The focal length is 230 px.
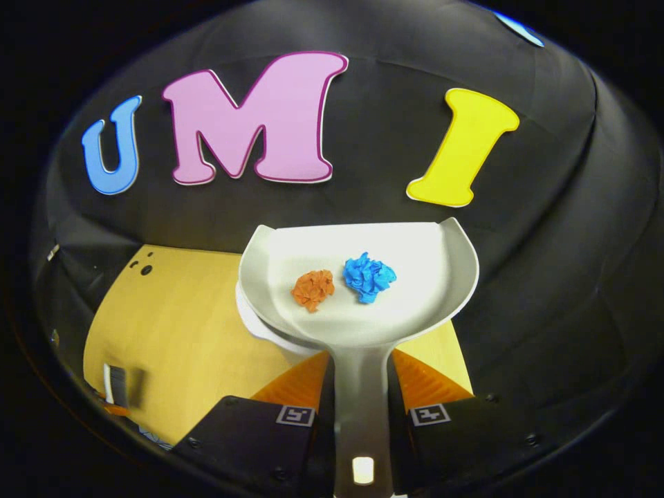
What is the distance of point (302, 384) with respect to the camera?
3.64 inches

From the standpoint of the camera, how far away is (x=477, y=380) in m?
0.546

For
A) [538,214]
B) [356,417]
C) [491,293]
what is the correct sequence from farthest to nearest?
[491,293] > [538,214] > [356,417]

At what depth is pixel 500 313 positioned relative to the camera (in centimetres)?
50.3

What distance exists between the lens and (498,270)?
20.24 inches

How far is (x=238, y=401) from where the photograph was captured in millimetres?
65

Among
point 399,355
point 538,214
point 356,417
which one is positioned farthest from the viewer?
point 538,214

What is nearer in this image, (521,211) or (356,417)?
(356,417)

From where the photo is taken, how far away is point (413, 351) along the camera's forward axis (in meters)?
0.360

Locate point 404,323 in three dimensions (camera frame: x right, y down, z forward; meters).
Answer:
(0.055, 0.065, 0.155)

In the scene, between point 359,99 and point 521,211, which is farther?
point 521,211

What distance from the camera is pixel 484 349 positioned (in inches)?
21.39

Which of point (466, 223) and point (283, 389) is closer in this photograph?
point (283, 389)

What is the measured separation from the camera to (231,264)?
0.545m

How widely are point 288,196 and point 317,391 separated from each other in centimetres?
36.7

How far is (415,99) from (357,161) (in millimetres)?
150

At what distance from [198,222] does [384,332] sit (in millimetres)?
483

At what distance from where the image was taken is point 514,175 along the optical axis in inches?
11.70

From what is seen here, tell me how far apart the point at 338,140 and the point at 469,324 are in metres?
0.741

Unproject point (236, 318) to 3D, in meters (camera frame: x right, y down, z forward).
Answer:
(-0.203, 0.161, 0.413)

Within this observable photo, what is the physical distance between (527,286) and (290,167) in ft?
2.179

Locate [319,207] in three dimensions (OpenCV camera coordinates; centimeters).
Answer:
(-2.5, -8.9, 40.8)

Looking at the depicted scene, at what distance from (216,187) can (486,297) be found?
2.605ft
